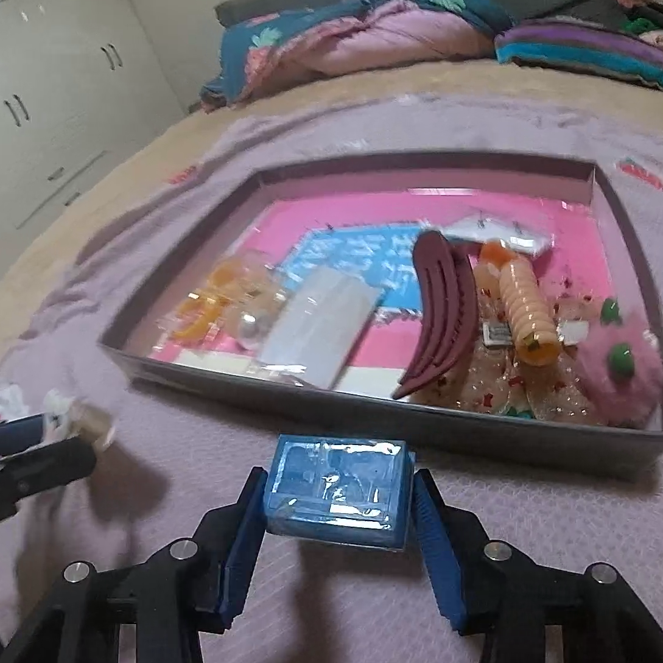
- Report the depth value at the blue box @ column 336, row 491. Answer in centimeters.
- 10.3 centimeters
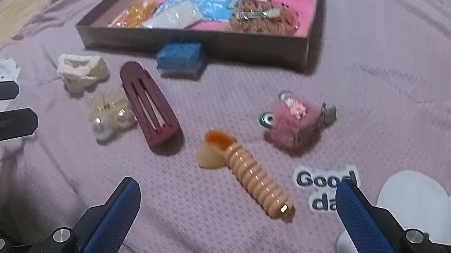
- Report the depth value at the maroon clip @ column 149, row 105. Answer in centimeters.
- 22.6 centimeters
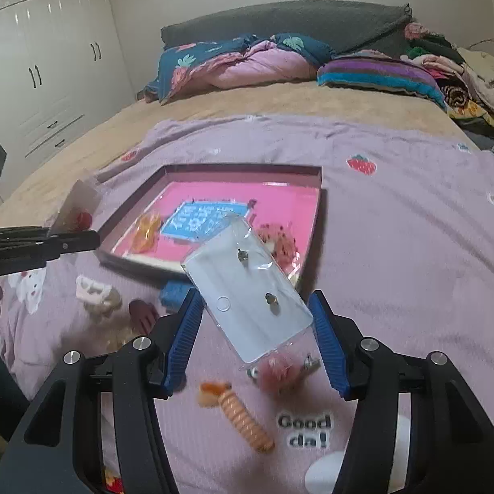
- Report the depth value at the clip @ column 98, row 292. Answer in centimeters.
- 26.0 centimeters
